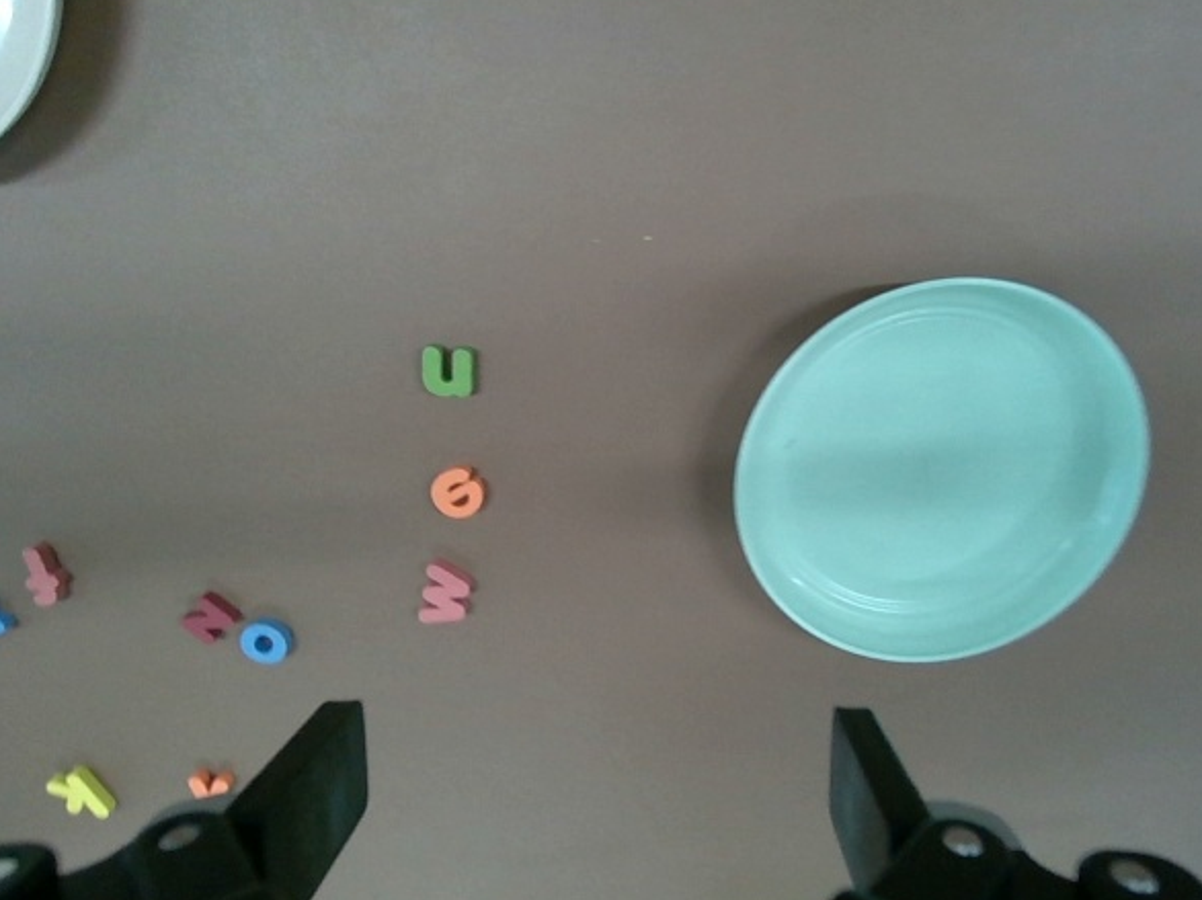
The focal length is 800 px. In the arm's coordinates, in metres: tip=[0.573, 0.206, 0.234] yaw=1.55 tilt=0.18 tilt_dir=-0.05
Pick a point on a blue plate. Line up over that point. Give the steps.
Blue plate: at (942, 472)
Going straight down, the gripper lands at: (632, 412)
Offset right in the picture: about 0.156 m
Offset up in the picture: about -0.033 m
Picture right, in the arm's axes = (cos(yaw), sin(yaw)) = (cos(1.55), sin(1.55)) = (0.021, 1.000)
Picture up, in the arm's axes = (-sin(yaw), cos(yaw)) = (-1.000, 0.021)
Move = offset right * picture right + offset up * picture up = 0.156 * (0.021, 1.000) + (-0.033) * (-1.000, 0.021) = (0.036, 0.155) m
New position = tip + move = (0.573, 0.206) + (0.036, 0.155) = (0.609, 0.361) m
Length of the move = sqrt(0.036^2 + 0.155^2) = 0.159 m
Lined up to begin with (within 0.02 m)? 0.159 >= 0.02, so no
